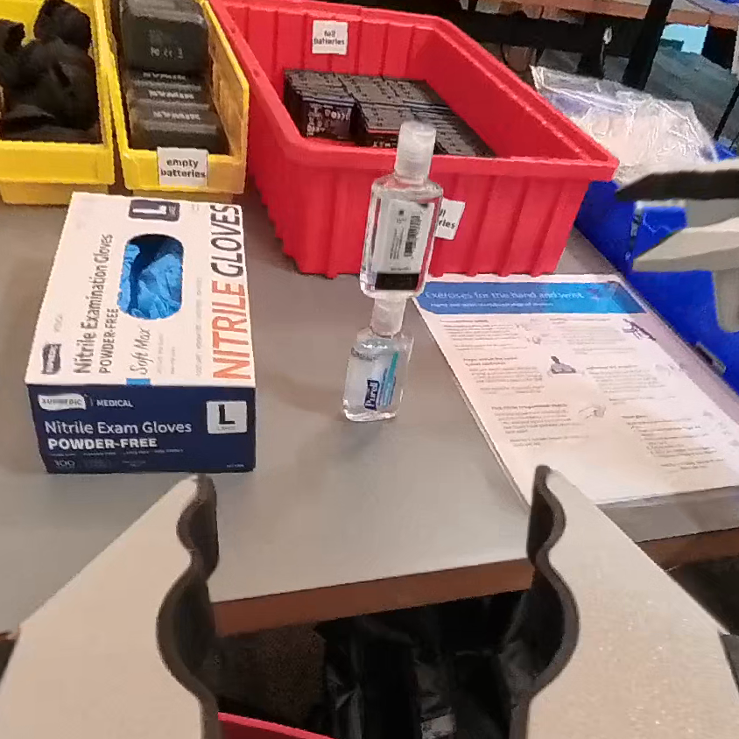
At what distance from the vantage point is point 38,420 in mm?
365

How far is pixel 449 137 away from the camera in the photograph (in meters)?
0.81

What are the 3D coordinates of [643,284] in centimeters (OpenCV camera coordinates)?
(24.9, -6.6, 68.0)

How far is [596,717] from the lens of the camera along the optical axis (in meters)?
0.07

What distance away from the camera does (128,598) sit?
0.09 meters

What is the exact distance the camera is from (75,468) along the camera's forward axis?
0.38m

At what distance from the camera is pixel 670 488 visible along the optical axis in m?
0.45

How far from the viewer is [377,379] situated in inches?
17.59

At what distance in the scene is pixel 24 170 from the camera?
1.975ft

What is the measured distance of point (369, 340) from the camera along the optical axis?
0.44 meters
